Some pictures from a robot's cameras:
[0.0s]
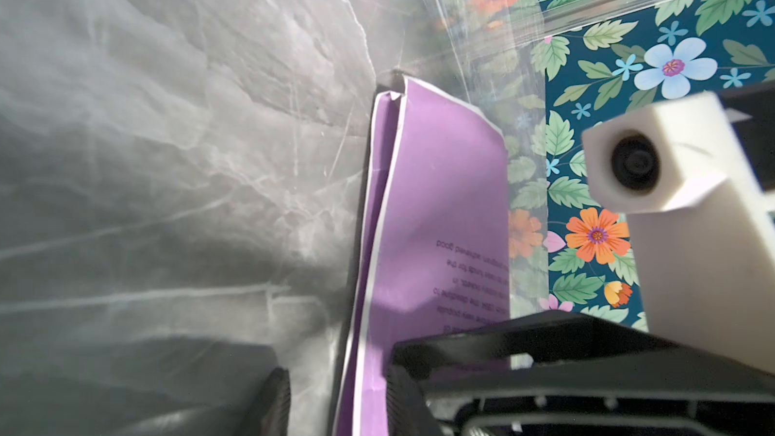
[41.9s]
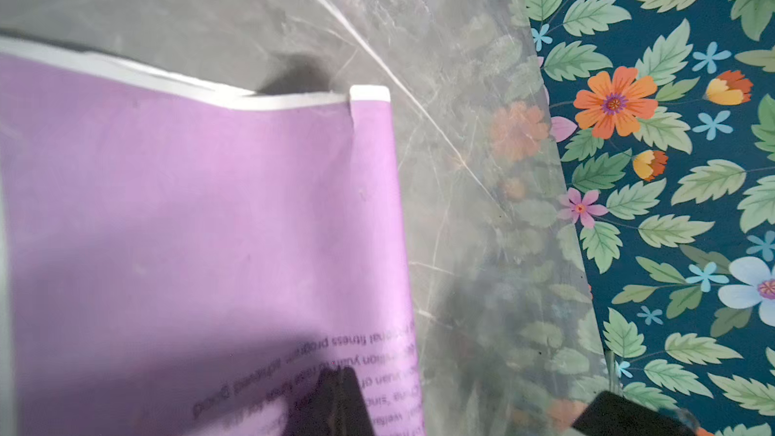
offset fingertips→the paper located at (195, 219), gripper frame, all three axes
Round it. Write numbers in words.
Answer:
Left one inch, then up two inches, then forward zero inches.
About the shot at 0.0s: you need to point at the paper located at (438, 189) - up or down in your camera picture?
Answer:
Up.
